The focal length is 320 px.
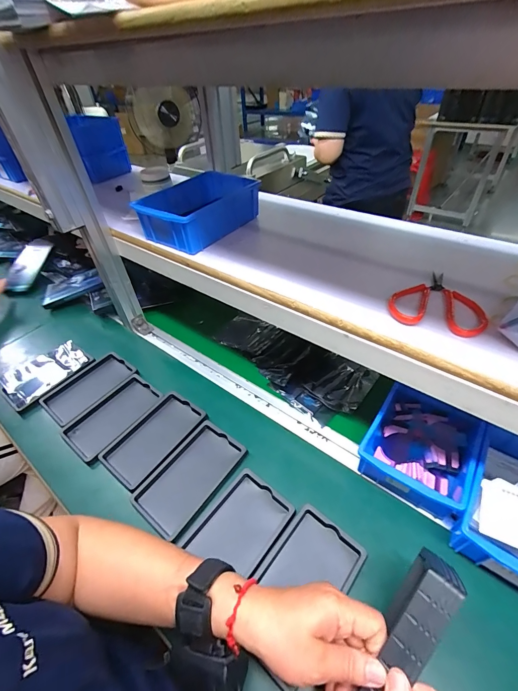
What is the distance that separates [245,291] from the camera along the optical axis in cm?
45.2

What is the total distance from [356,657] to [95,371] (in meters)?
0.601

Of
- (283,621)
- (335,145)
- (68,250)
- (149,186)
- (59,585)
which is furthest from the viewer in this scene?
(335,145)

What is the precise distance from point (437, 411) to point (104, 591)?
504 mm

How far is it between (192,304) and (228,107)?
16.99 inches

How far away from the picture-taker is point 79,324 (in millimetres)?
760

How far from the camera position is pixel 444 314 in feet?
1.193

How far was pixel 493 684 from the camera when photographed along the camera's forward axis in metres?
0.325

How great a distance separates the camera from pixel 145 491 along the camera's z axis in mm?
461

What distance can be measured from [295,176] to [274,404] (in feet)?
3.905

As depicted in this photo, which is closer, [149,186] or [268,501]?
[268,501]

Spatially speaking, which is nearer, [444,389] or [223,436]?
[444,389]

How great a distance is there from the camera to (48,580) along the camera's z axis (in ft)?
0.916

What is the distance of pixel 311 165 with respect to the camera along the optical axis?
1525 millimetres

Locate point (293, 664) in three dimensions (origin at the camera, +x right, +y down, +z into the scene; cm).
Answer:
(2.6, 23.8, 23.7)

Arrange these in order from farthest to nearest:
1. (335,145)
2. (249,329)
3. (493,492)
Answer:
(335,145) > (249,329) > (493,492)

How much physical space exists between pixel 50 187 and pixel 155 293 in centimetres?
30.5

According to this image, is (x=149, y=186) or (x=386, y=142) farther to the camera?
(x=386, y=142)

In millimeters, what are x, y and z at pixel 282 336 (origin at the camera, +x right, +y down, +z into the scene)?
(48, -19, 652)

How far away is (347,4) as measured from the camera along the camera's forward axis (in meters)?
0.185

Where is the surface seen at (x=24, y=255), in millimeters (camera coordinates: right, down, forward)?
(-704, -270, 951)

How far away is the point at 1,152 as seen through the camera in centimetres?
76.0

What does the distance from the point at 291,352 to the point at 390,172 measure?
36.78 inches
